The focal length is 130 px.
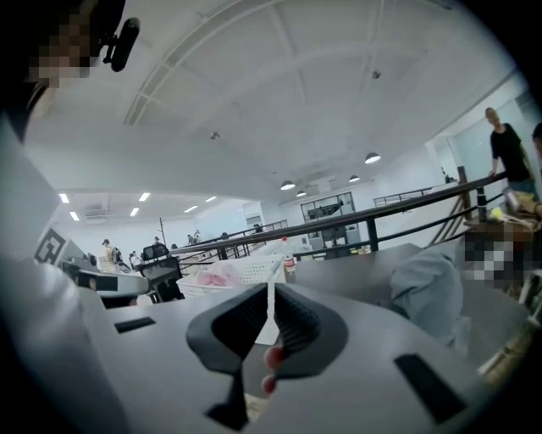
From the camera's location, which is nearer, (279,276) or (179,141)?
(279,276)

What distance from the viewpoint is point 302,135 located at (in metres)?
3.546

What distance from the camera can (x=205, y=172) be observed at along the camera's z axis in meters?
3.027

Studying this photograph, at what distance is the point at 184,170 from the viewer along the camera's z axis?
2.499m

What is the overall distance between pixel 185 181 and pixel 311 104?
139.55 inches

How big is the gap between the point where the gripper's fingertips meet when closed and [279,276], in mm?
328

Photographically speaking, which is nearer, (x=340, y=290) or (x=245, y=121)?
(x=340, y=290)

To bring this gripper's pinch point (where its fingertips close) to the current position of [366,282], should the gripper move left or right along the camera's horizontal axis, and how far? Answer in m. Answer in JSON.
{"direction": "right", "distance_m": 0.424}

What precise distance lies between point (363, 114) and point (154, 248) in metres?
5.613

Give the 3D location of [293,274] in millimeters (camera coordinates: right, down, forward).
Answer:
(138, 341, 765)

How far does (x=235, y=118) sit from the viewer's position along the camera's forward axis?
2559 mm

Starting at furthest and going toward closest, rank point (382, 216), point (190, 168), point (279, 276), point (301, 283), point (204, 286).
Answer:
point (190, 168)
point (382, 216)
point (301, 283)
point (279, 276)
point (204, 286)

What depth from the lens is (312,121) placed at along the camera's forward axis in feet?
9.950

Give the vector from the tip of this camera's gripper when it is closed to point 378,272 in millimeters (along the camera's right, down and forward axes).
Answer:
(523, 201, 382)

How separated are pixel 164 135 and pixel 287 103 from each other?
286.7 cm

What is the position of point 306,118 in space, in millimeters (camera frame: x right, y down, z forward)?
(974, -2788, 2904)

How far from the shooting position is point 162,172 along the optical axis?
2047mm

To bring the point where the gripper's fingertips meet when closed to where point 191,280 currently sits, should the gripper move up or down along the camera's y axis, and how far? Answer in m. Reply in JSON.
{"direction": "down", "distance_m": 0.187}

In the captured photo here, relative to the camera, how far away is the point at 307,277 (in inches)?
26.55

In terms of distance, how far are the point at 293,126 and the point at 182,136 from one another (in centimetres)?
292.8

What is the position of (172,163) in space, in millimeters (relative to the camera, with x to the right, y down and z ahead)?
(-2138, -1228, 2229)

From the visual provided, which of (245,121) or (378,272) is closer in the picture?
(378,272)

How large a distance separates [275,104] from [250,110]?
2.014ft

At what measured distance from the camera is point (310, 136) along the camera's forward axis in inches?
141.53

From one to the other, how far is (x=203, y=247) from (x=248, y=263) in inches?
44.98

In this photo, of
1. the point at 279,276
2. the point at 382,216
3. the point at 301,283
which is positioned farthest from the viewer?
the point at 382,216

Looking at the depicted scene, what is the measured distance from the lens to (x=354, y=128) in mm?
3206
